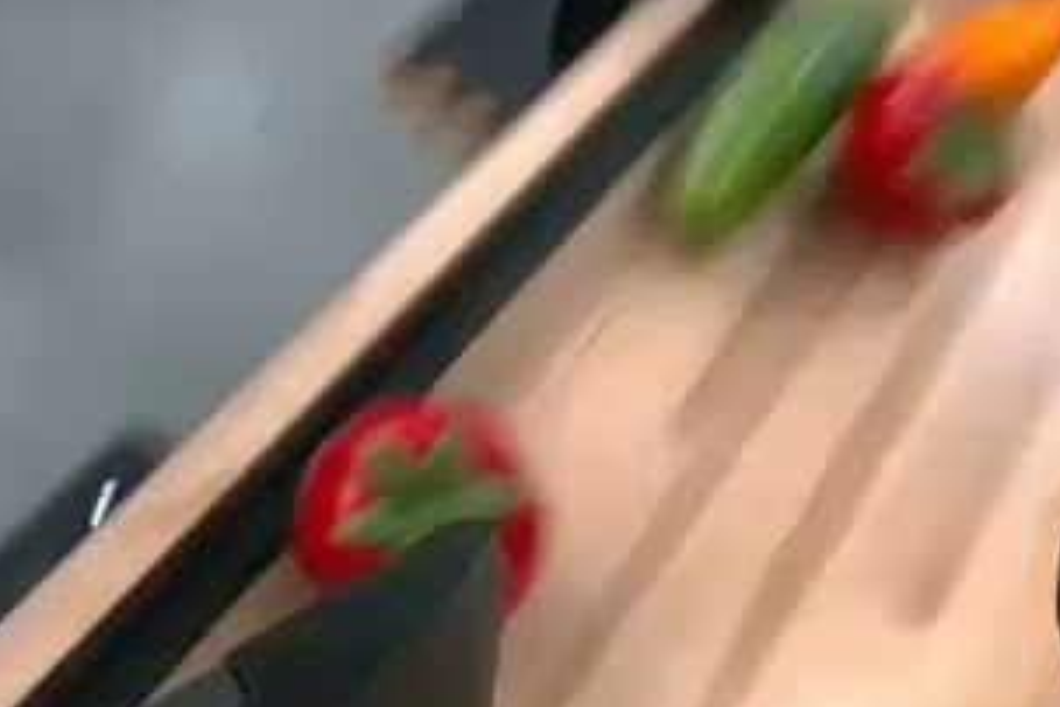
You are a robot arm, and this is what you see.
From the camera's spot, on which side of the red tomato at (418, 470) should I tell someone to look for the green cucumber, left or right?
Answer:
right
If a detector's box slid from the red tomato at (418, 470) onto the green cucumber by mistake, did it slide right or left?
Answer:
right
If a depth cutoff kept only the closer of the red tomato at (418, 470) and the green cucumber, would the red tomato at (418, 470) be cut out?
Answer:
no
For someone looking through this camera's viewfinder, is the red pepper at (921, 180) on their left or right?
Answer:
right
